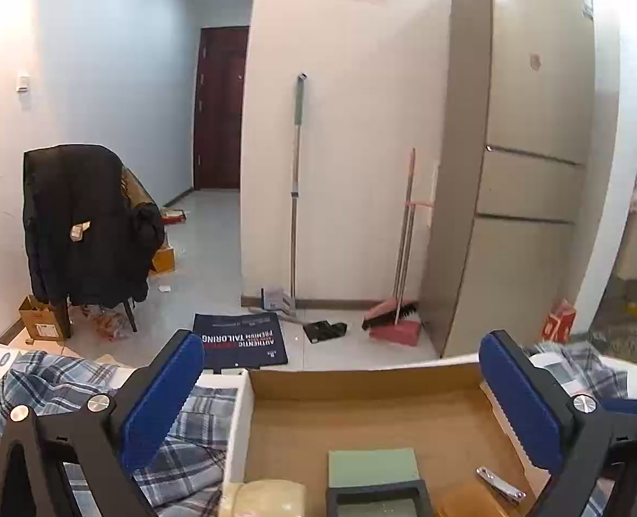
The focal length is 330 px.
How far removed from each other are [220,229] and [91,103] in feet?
5.179

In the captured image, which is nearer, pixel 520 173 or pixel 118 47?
pixel 520 173

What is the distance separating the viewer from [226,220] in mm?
3140

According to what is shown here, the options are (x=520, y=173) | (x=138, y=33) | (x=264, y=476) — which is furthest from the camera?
(x=138, y=33)

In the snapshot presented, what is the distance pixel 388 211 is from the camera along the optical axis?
1.587 meters

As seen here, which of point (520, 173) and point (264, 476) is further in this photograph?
point (520, 173)

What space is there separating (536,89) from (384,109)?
27.84 inches

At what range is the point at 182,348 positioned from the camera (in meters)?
0.097

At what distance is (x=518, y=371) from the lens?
0.079m

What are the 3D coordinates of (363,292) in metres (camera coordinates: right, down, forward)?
(0.239, 0.181, 1.765)

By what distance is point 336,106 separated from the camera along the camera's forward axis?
1.408 m

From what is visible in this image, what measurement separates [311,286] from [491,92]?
125.8cm

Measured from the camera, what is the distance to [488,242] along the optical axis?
45.11 inches

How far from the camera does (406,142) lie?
146.1cm

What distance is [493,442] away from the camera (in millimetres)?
239

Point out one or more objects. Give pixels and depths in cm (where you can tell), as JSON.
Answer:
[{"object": "shallow cardboard box", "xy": [370, 404], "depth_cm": 29.1}, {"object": "fridge", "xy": [522, 141], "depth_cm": 98.3}, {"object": "blue plaid shirt", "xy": [61, 390]}, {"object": "black jacket", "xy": [83, 222], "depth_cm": 106.0}]

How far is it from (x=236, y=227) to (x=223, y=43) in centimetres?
251.0

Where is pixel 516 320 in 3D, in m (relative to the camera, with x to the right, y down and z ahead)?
(0.885, 0.295, 1.299)
